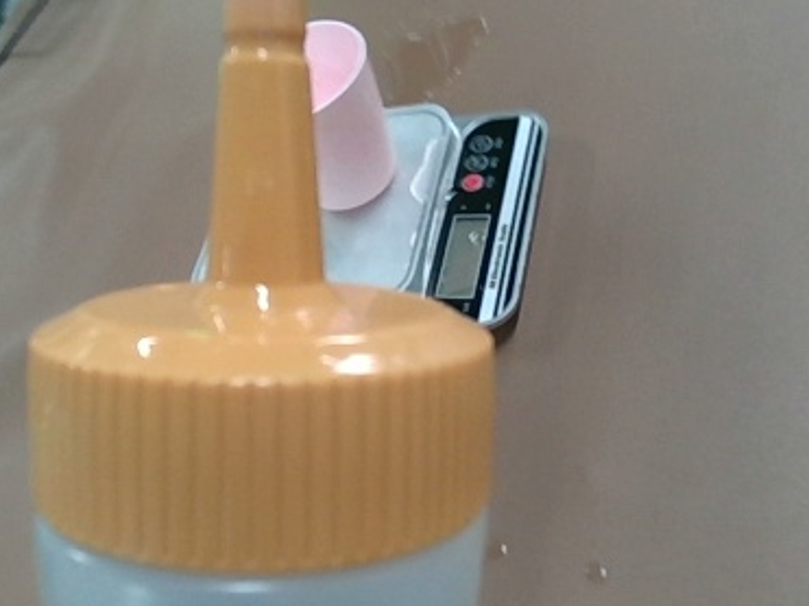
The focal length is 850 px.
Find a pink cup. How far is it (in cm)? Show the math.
Position in the image: (356, 162)
Edge pixels: (343, 22), (360, 204)
Span in the image = √((360 − 343)² + (204 − 22)²) = 183 px
Physical span ≈ 9.8 cm
Depth = focal length × physical span ÷ span in the image = 850 × 9.8 ÷ 183 = 45.5 cm
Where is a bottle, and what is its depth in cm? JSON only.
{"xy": [260, 439], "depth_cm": 7.0}
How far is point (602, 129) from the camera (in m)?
0.493
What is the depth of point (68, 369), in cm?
7.4
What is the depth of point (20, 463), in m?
0.539
